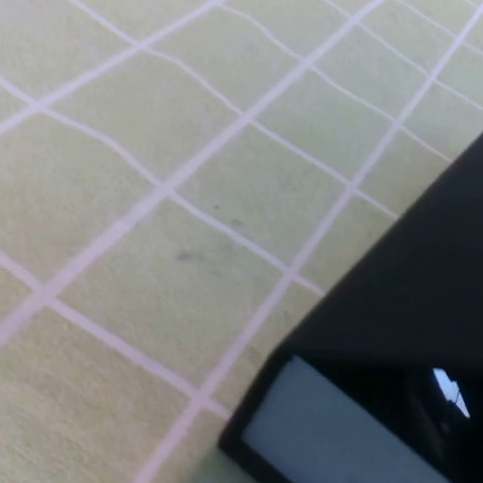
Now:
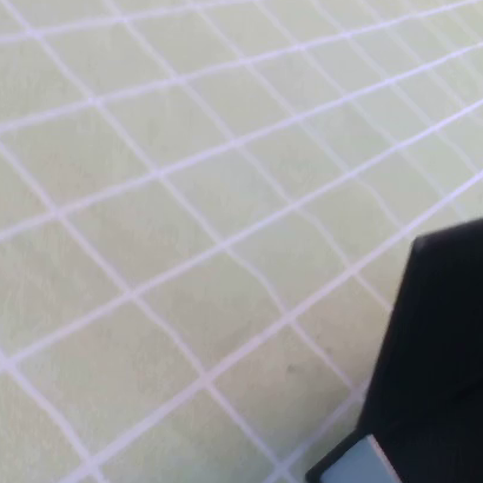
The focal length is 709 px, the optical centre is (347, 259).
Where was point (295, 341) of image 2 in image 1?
[182, 218]
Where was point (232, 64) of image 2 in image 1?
out of view
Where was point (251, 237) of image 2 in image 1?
[83, 90]
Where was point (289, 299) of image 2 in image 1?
[160, 165]
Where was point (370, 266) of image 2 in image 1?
[270, 110]
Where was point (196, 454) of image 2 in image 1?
[49, 407]
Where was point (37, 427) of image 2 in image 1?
out of view
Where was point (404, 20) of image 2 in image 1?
out of view
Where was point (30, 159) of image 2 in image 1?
out of view
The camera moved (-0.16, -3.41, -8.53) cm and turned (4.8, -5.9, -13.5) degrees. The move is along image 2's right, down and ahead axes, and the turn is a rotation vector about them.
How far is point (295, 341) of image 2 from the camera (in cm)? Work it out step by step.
Same point in image 1: (182, 218)
Lens distortion: small
With the camera's turn undone = (182, 218) rotated by (-4.8, 5.9, 13.5) degrees = (264, 249)
Disparity in y = 249 − 341 = -92 px
Pixels from centre = 249 − 259 = -10 px
Depth = (focal length × move down − pixels from centre × move ahead) ÷ disparity = (709 × (-3.41) − (-10) × (-8.53)) ÷ (-92) = (-2417.69 − 85.3) ÷ (-92) = -2502.99 ÷ (-92) = 27.2 cm
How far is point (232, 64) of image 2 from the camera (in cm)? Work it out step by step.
Same point in image 1: out of view, so can't triangulate
Estimated depth ≈ 36.0 cm
